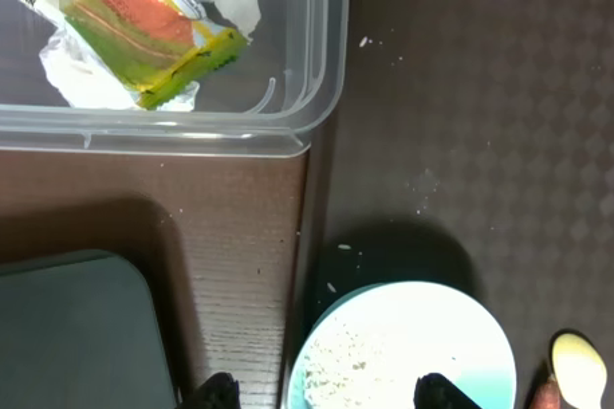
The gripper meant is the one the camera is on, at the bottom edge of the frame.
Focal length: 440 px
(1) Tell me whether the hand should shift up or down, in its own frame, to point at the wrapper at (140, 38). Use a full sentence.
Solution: In the gripper's frame, pointing straight at the wrapper at (140, 38) requires the gripper to move up.
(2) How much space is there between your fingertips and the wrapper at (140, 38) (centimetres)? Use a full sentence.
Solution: Right now, the wrapper at (140, 38) is 16.6cm from the gripper tips.
